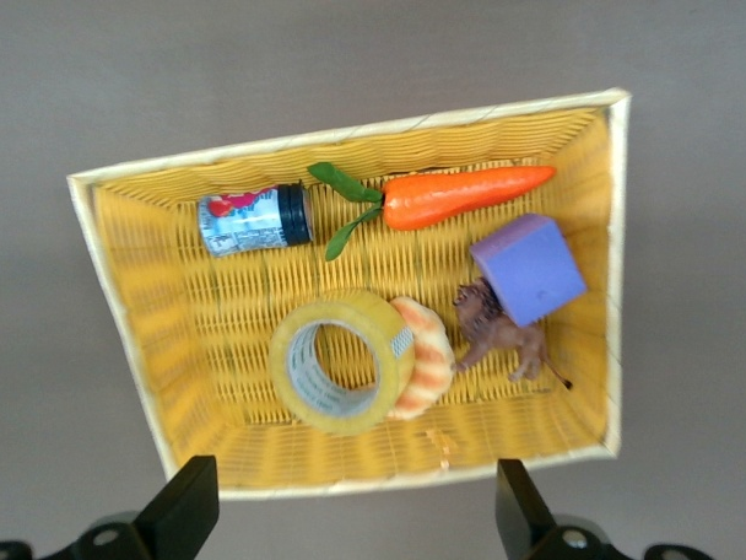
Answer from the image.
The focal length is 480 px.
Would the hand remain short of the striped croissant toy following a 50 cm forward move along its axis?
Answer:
no
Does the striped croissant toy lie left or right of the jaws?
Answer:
Confirmed: right.
